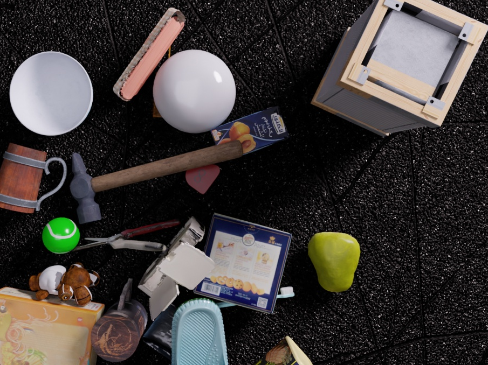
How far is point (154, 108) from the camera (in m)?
0.892
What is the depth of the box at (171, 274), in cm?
82.6
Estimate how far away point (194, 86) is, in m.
0.850
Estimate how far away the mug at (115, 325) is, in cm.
86.8
